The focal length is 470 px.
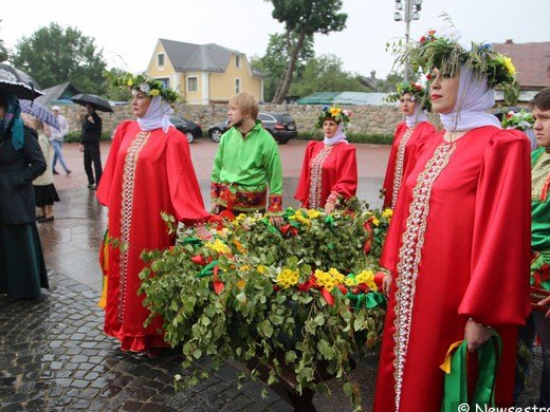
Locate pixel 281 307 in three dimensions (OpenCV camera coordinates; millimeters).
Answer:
(34, 493, 2281)

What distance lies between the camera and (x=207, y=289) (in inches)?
95.5

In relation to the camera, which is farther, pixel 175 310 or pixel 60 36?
pixel 60 36

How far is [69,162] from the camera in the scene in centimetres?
1704

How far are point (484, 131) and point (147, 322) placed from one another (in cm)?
220

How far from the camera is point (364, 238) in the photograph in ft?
12.0

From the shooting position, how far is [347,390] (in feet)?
7.24

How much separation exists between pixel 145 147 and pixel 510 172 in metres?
2.77

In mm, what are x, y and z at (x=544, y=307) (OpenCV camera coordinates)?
(1522, 577, 2622)

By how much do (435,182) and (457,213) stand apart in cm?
19

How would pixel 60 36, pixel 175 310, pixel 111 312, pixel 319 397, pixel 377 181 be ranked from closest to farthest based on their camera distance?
pixel 175 310, pixel 319 397, pixel 111 312, pixel 377 181, pixel 60 36

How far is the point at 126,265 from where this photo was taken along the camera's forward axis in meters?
3.85

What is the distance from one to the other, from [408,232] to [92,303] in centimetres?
379

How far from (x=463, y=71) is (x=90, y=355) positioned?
137 inches

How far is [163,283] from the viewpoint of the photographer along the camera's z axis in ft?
8.63

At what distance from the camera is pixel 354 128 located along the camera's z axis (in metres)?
28.1

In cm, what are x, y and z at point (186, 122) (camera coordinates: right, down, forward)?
(-504, -481, 2702)

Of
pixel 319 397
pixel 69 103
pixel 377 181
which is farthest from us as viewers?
pixel 69 103

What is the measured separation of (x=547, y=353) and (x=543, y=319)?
220 mm

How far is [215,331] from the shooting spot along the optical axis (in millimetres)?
2317

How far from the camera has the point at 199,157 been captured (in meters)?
19.3

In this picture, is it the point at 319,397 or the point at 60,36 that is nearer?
the point at 319,397

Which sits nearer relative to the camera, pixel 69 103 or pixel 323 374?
pixel 323 374
